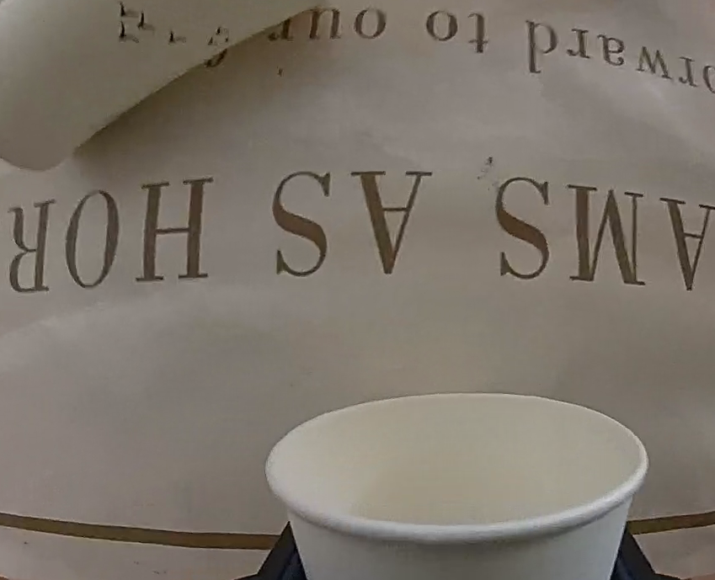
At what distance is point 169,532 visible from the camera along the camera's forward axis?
13.5cm

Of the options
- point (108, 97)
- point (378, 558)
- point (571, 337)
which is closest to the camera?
point (378, 558)

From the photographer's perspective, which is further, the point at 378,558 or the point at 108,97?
the point at 108,97

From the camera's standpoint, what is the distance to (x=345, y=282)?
0.452ft

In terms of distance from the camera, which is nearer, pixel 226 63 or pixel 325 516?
pixel 325 516

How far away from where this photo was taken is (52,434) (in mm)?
139

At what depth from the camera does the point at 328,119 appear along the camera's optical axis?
0.465ft

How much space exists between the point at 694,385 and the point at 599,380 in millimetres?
34

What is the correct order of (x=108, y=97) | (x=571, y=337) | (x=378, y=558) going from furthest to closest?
(x=571, y=337), (x=108, y=97), (x=378, y=558)

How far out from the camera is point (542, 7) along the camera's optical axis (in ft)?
0.467

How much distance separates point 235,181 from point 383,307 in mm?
55

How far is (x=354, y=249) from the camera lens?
0.454 feet

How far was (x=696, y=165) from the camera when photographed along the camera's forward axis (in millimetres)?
137

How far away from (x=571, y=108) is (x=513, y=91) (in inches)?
0.71

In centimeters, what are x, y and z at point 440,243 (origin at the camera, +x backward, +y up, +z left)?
(-13.8, 1.3, -2.2)

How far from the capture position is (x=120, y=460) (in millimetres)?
137

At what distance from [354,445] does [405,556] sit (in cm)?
5.6

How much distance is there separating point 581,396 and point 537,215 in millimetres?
52

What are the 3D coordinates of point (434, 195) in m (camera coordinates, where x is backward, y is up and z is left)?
(-0.139, 0.026, -0.020)

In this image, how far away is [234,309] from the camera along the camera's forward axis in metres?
0.139

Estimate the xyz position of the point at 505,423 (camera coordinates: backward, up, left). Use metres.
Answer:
(-0.123, -0.033, -0.037)

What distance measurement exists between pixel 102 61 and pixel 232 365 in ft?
0.285
